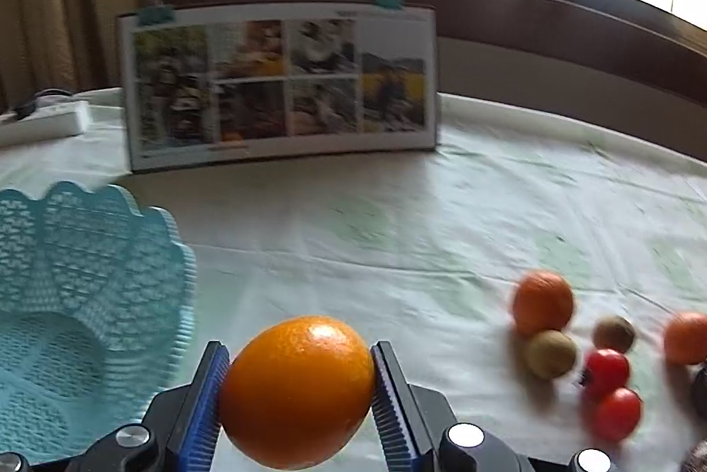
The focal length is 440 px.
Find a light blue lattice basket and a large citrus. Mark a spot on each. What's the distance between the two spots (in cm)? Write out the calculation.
Light blue lattice basket: at (34, 329), depth ≈ 21.4 cm
Large citrus: at (293, 396), depth ≈ 9.3 cm
Offset across the image ≈ 15.0 cm
Depth offset = 21.4 − 9.3 = 12.1 cm
Total distance = √(offset across the image² + depth offset²) = √(15.0² + 12.1²) = 19.3 cm
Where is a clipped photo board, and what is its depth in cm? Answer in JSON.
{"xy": [235, 82], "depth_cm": 35.8}
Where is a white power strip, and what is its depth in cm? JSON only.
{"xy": [57, 121], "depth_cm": 43.8}
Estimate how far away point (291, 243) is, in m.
0.29
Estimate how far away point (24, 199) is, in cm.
23.5
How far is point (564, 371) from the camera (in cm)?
18.4
